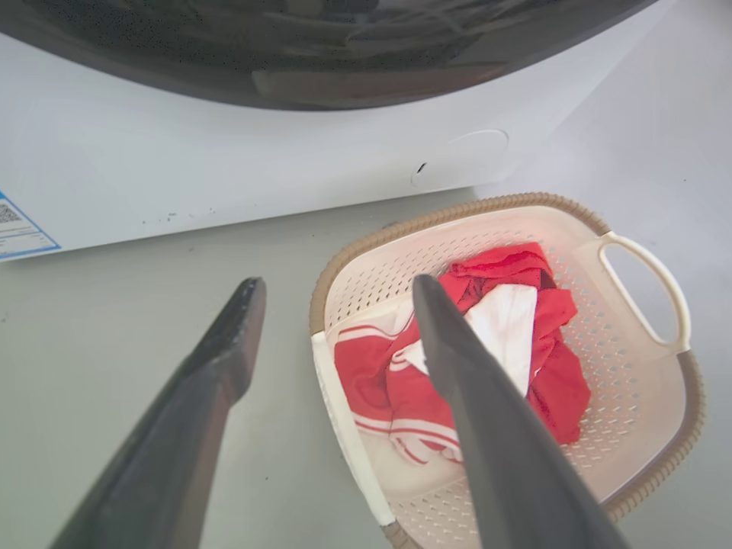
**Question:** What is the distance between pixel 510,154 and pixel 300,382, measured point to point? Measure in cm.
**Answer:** 36.5cm

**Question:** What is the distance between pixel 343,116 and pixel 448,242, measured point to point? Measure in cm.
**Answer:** 15.5cm

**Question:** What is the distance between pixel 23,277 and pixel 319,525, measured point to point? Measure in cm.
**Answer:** 39.3cm

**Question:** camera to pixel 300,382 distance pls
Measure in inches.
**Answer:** 15.4in

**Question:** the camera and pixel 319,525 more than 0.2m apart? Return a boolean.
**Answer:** true

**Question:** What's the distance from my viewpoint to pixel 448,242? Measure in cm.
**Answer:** 36.9cm

